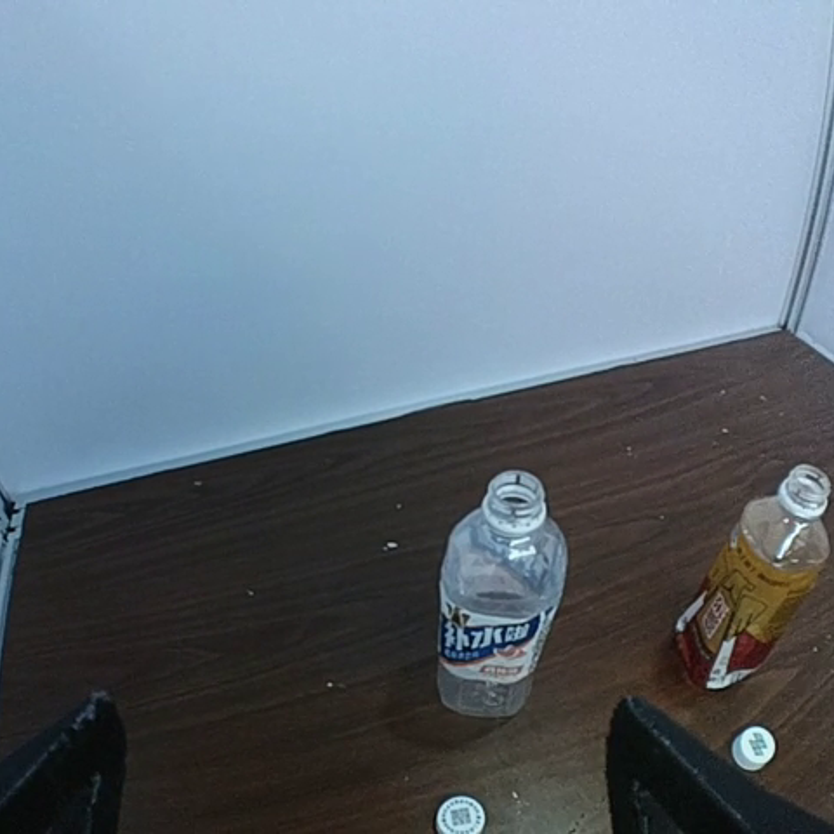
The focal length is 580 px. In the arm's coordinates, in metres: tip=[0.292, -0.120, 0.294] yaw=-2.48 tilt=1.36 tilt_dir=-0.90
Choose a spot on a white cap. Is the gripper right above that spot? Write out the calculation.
White cap: pixel (754, 747)
Going straight down, the gripper lands: below the image
Offset right in the image: about 0.251 m
Offset up in the image: about 0.071 m
Image right, in the arm's axes = (cos(yaw), sin(yaw)) = (cos(-2.48), sin(-2.48)) = (-0.789, -0.614)
Image up, in the arm's axes = (-sin(yaw), cos(yaw)) = (0.614, -0.789)
Move = offset right * image right + offset up * image up = 0.251 * (-0.789, -0.614) + 0.071 * (0.614, -0.789) = (-0.154, -0.210) m
Goal = tip + move = (0.292, -0.120) + (-0.154, -0.210) = (0.138, -0.330) m
Length of the move = sqrt((-0.154)^2 + (-0.210)^2) = 0.260 m
Lined up (within 0.02 m)? 0.260 >= 0.02, so no
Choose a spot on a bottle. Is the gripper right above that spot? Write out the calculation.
Bottle: pixel (504, 569)
Going straight down, the gripper lands: below the image
Offset right in the image: about 0.060 m
Offset up in the image: about 0.139 m
Image right, in the arm's axes = (cos(yaw), sin(yaw)) = (cos(-2.48), sin(-2.48)) = (-0.789, -0.614)
Image up, in the arm's axes = (-sin(yaw), cos(yaw)) = (0.614, -0.789)
Move = offset right * image right + offset up * image up = 0.060 * (-0.789, -0.614) + 0.139 * (0.614, -0.789) = (0.038, -0.147) m
Goal = tip + move = (0.292, -0.120) + (0.038, -0.147) = (0.330, -0.267) m
Length of the move = sqrt(0.038^2 + (-0.147)^2) = 0.152 m
Lined up (within 0.02 m)? 0.152 >= 0.02, so no
